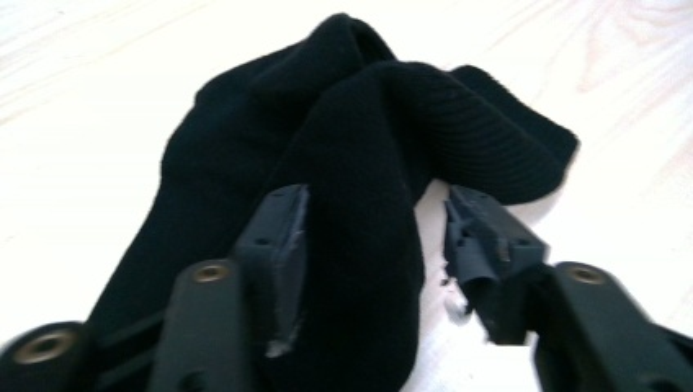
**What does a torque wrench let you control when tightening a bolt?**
How much turning force is applied

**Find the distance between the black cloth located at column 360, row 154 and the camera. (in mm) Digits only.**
101

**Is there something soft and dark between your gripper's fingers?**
Yes, a soft, dark piece of fabric lies between them.

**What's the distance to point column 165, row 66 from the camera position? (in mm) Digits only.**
187

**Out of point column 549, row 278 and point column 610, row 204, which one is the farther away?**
point column 610, row 204

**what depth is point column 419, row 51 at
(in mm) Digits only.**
197

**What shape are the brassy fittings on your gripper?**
They are round, like small rings.

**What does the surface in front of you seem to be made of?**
It seems to be made of pale wood or a wood-look material, with a visible grain.

